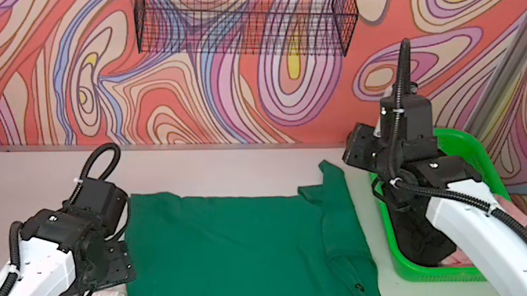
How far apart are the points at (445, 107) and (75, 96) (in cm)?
87.8
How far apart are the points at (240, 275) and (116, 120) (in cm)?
49.9
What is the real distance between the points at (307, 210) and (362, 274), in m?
0.19
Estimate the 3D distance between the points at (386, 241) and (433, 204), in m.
0.39
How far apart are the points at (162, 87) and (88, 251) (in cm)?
64.5
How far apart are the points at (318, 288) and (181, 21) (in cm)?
60.6
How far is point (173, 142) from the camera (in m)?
1.28
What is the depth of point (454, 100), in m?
1.20
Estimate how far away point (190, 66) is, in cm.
112.5
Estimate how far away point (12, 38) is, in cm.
105.5
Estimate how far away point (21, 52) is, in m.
1.08
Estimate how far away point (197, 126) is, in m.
1.25
